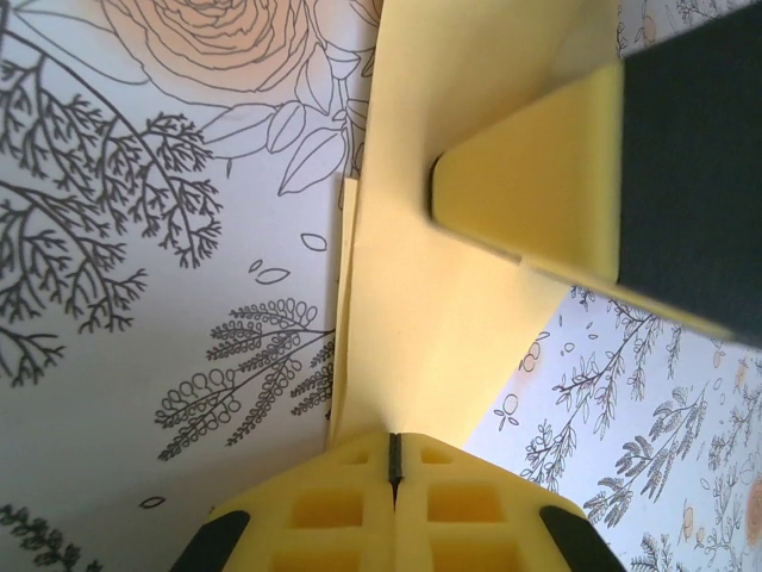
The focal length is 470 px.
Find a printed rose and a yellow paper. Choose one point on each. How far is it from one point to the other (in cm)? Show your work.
Printed rose: pixel (223, 53), depth ≈ 7.5 cm
Yellow paper: pixel (445, 315), depth ≈ 10.5 cm
Gap in the image plane ≈ 6.0 cm
Depth gap = 10.5 − 7.5 = 3.0 cm
Straight-line distance = √(gap in the image plane² + depth gap²) = √(6.0² + 3.0²) = 6.7 cm
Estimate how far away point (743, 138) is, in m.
0.068
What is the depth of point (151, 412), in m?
0.069
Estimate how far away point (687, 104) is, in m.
0.070
